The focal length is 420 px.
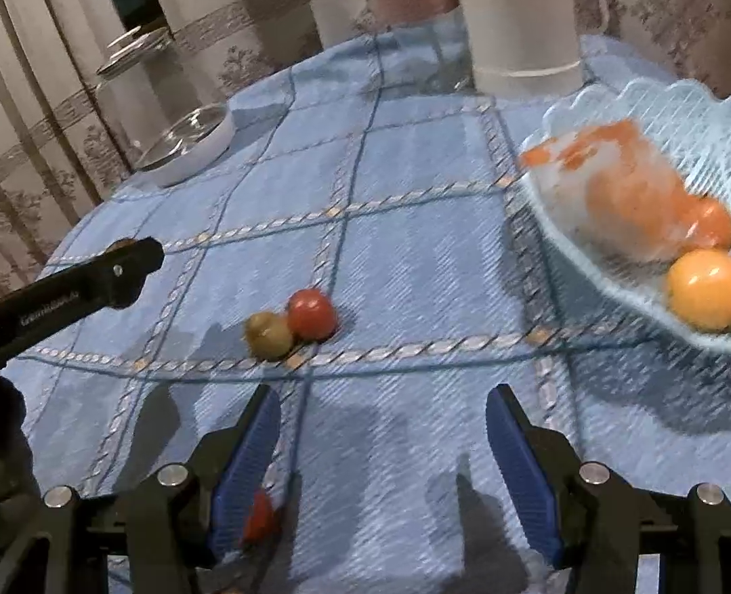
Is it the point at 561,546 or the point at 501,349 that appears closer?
the point at 561,546

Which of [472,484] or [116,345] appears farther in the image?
[116,345]

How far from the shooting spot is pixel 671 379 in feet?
0.469

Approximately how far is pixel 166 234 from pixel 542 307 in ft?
1.140

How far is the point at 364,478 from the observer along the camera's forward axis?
165 millimetres

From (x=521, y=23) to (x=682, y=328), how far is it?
328 millimetres

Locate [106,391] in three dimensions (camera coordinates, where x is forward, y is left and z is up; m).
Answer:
(0.255, 0.188, -0.069)

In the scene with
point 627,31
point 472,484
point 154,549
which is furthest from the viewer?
point 627,31

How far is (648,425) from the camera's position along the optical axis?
0.135 meters

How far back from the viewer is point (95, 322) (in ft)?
1.046

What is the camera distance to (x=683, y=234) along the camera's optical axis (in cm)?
14.7

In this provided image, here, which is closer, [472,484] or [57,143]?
[472,484]

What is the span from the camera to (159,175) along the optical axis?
47.7cm

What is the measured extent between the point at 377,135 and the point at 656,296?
283 millimetres

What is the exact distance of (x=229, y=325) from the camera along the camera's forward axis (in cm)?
26.1

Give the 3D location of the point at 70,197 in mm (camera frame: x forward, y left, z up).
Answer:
(704, 629, 206)

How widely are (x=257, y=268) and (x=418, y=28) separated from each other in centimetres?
30.3

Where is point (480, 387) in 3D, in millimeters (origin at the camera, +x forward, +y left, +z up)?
(177, -51, -40)

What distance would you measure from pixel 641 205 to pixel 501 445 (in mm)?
116

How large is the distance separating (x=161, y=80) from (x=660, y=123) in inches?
21.19

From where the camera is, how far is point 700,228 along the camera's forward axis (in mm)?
146

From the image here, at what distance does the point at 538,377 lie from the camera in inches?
6.67

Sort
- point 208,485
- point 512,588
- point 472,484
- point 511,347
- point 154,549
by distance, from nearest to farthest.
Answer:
point 154,549 < point 208,485 < point 512,588 < point 472,484 < point 511,347
